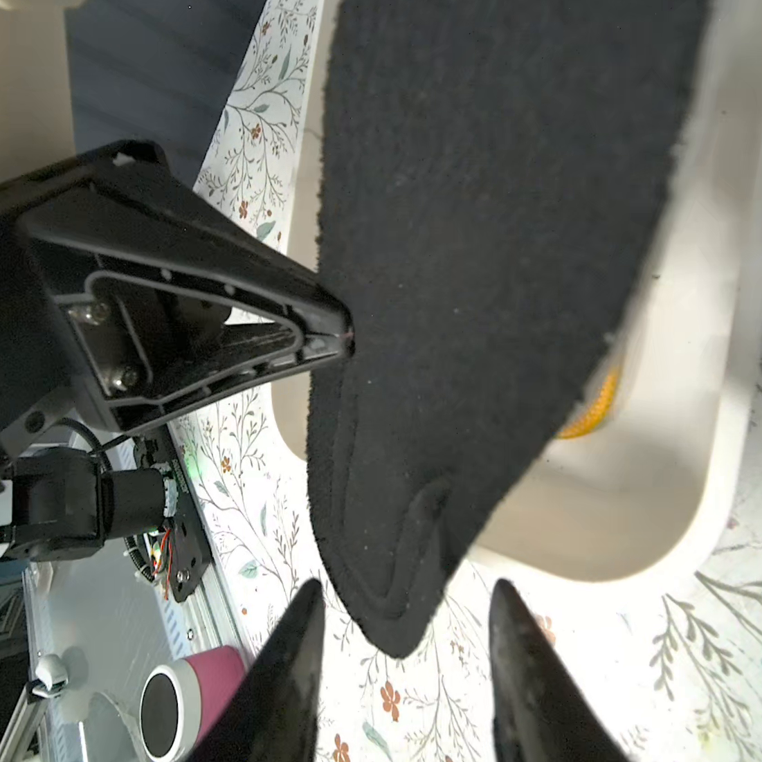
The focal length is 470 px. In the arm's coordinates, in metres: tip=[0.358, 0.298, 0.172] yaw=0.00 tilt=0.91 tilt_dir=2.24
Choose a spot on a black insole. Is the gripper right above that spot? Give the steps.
Black insole: pixel (515, 56)
Going straight down, the gripper lands at: (448, 592)
Offset right in the picture ~ 0.043 m
Offset up in the picture ~ 0.073 m
Picture right, in the arm's axes = (cos(yaw), sin(yaw)) = (cos(0.00), sin(0.00)) = (1.000, 0.000)
Picture up, in the arm's axes = (-sin(yaw), cos(yaw)) = (0.000, 1.000)
Move = offset right * picture right + offset up * picture up = 0.043 * (1.000, 0.000) + 0.073 * (0.000, 1.000) = (0.043, 0.073) m
Goal = tip + move = (0.358, 0.298) + (0.043, 0.073) = (0.401, 0.371) m
Length of the move = sqrt(0.043**2 + 0.073**2) = 0.085 m
Lined up (within 0.02 m)? 0.085 >= 0.02, so no
